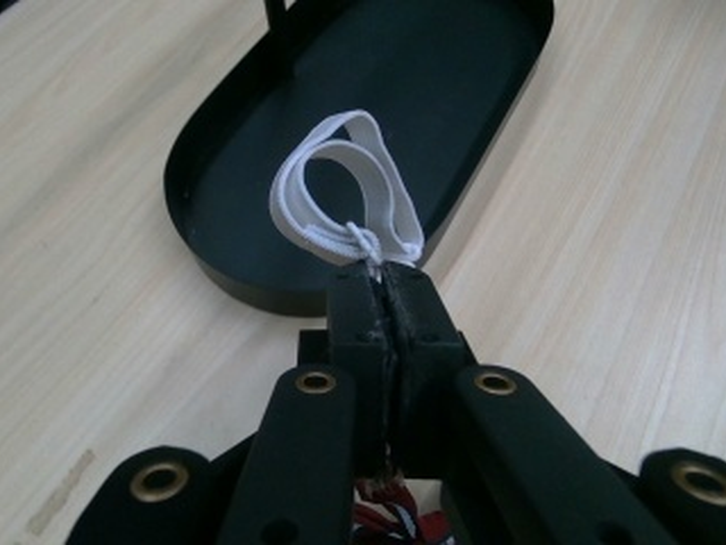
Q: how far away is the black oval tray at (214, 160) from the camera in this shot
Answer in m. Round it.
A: The distance from the camera to the black oval tray at (214, 160) is 0.29 metres.
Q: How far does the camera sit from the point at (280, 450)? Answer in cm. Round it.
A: From where the picture was taken, the point at (280, 450) is about 6 centimetres away.
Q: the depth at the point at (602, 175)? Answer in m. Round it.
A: The range from the camera to the point at (602, 175) is 0.29 metres.
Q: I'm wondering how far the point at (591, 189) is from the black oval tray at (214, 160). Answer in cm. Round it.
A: The point at (591, 189) lies at a distance from the black oval tray at (214, 160) of about 22 centimetres.
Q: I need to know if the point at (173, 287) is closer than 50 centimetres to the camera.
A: yes
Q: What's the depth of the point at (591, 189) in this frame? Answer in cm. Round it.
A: The estimated depth of the point at (591, 189) from the camera is 28 centimetres.
